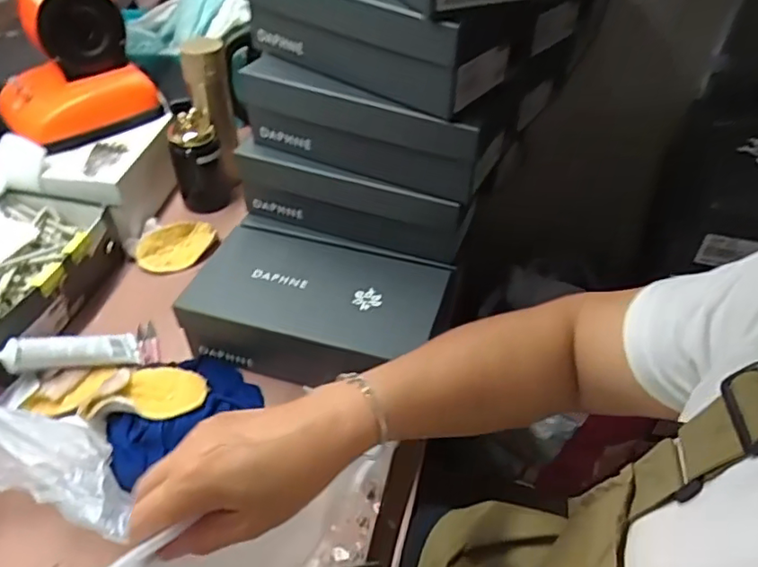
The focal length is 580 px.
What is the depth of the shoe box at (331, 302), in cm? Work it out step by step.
Endpoints: (194, 277), (430, 337)
Real size ≈ 30.5 cm
Apparent size = √((430 - 194)² + (337 - 277)²) = 244 px
Depth = focal length · real size / apparent size = 580 · 30.5 / 244 = 72.5 cm
